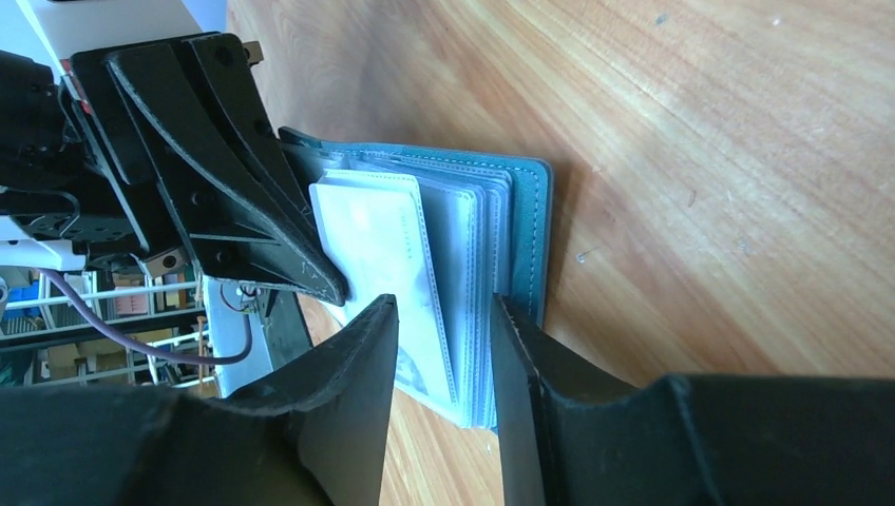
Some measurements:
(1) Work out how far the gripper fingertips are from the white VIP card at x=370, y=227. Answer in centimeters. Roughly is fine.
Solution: 3 centimeters in a straight line.
